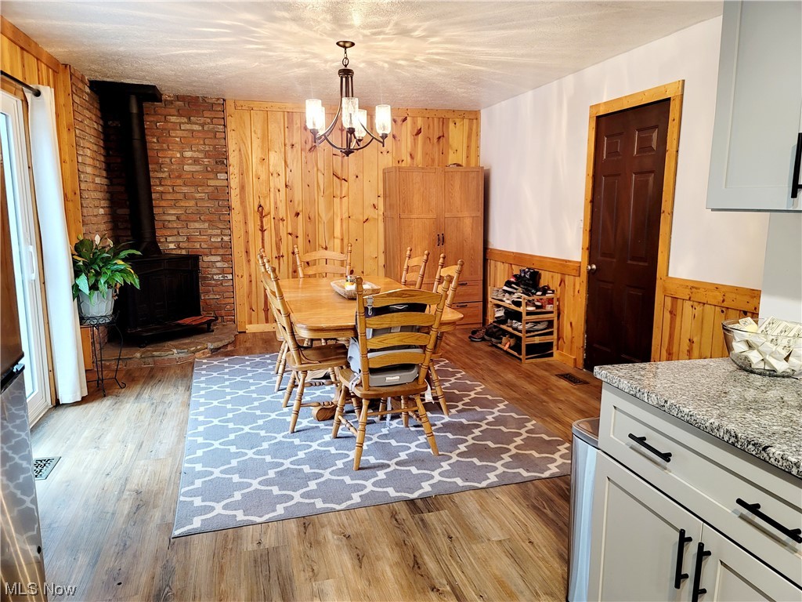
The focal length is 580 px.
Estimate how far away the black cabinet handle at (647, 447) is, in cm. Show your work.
Endpoints: (629, 433), (671, 460)
Physical span ≈ 12.6 cm
Span in the image = √((671 - 629)² + (460 - 433)²) = 50 px
Depth = focal length × physical span / span in the image = 580 × 12.6 / 50 = 146.2 cm
